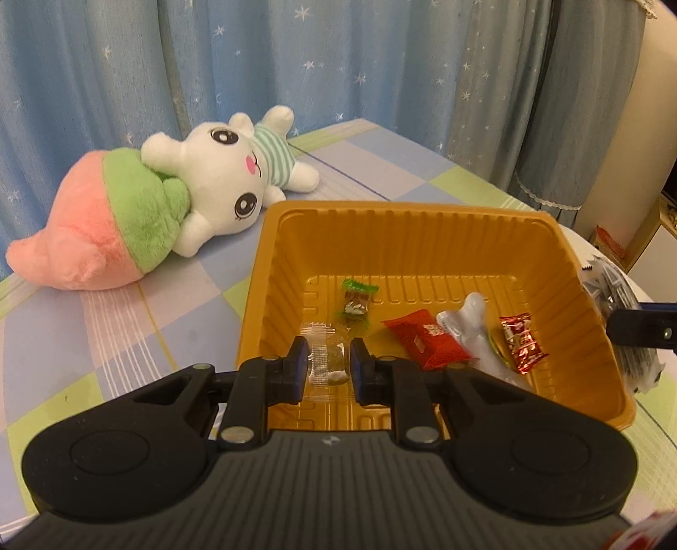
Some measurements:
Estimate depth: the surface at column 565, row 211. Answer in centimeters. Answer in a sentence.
From the lens, the surface at column 565, row 211 is about 108.5 cm away.
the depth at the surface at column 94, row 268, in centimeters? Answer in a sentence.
Looking through the camera, the surface at column 94, row 268 is about 18.4 cm away.
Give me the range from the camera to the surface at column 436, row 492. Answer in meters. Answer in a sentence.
The surface at column 436, row 492 lies at roughly 0.043 m from the camera.
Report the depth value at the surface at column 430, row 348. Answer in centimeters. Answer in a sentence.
The camera is separated from the surface at column 430, row 348 by 20.7 cm.
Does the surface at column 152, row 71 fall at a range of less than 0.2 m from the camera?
No
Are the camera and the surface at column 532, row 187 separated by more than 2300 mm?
No
